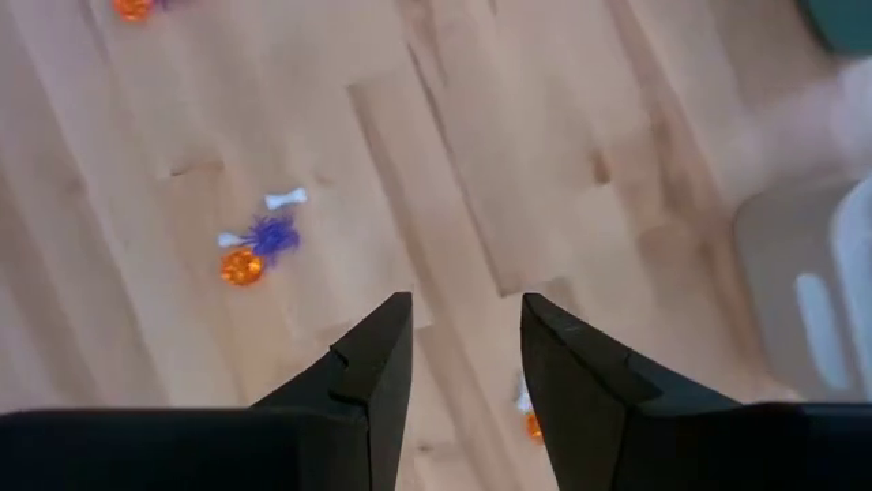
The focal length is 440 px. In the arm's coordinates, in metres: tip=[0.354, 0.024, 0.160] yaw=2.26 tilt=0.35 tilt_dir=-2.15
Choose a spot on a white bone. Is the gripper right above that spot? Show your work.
White bone: pixel (294, 198)
Where the gripper would land: (477, 265)
Offset right in the picture ~ -0.111 m
Offset up in the picture ~ 0.040 m
Picture right, in the arm's axes = (cos(yaw), sin(yaw)) = (cos(2.26), sin(2.26)) = (-0.636, 0.772)
Picture up, in the arm's axes = (-sin(yaw), cos(yaw)) = (-0.772, -0.636)
Move = offset right * picture right + offset up * picture up = -0.111 * (-0.636, 0.772) + 0.040 * (-0.772, -0.636) = (0.040, -0.111) m
New position = tip + move = (0.354, 0.024) + (0.040, -0.111) = (0.394, -0.087) m
Distance to move = sqrt(0.040**2 + (-0.111)**2) = 0.118 m
Lined up (within 0.02 m)? 0.118 >= 0.02, so no
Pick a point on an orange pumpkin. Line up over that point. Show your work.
Orange pumpkin: pixel (240, 263)
Where the gripper would land: (477, 265)
Offset right in the picture ~ -0.144 m
Offset up in the picture ~ 0.000 m
Picture right, in the arm's axes = (cos(yaw), sin(yaw)) = (cos(2.26), sin(2.26)) = (-0.636, 0.772)
Picture up, in the arm's axes = (-sin(yaw), cos(yaw)) = (-0.772, -0.636)
Move = offset right * picture right + offset up * picture up = -0.144 * (-0.636, 0.772) + 0.000 * (-0.772, -0.636) = (0.092, -0.111) m
New position = tip + move = (0.354, 0.024) + (0.092, -0.111) = (0.446, -0.087) m
Distance to move = sqrt(0.092**2 + (-0.111)**2) = 0.144 m
Lined up to begin with (within 0.02 m)? 0.144 >= 0.02, so no
